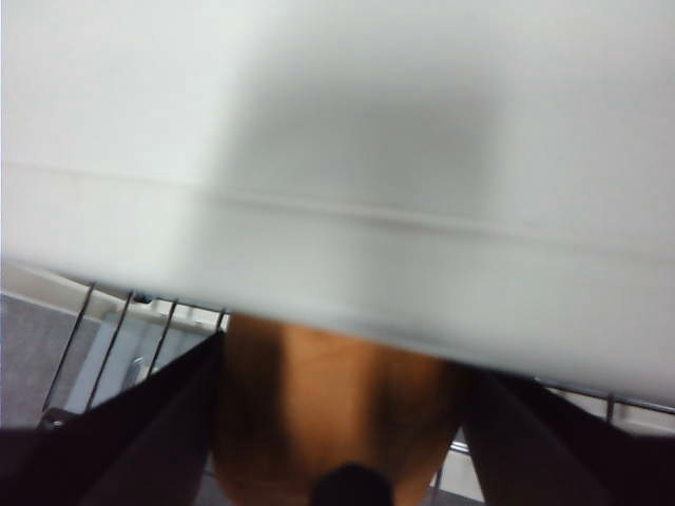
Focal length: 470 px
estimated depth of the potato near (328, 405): 8.4 centimetres
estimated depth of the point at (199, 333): 24.4 centimetres
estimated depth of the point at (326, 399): 8.4 centimetres
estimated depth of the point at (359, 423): 8.3 centimetres
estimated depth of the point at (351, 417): 8.3 centimetres
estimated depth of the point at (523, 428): 9.2 centimetres
